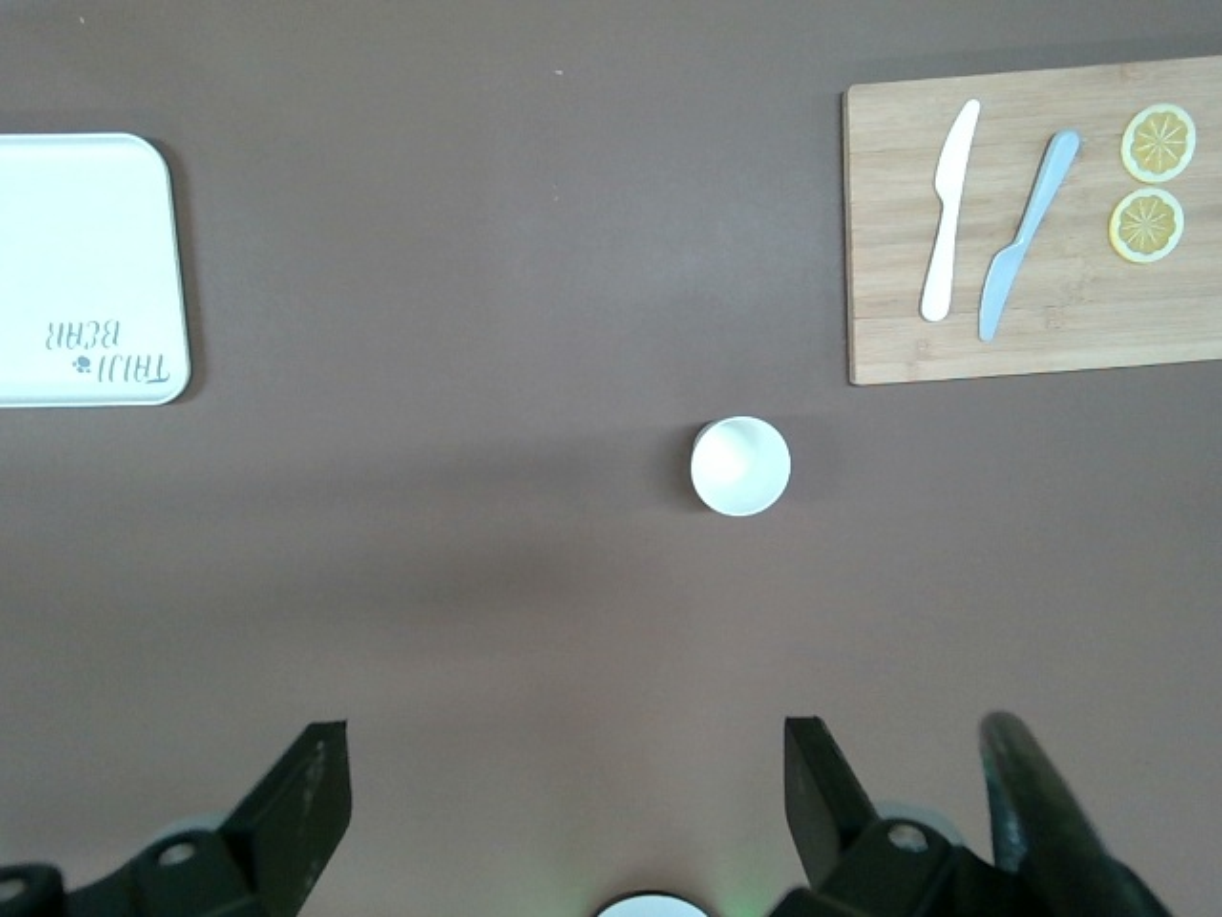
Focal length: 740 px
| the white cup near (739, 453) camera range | 24 in |
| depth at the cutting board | 24 in |
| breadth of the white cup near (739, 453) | 3 in |
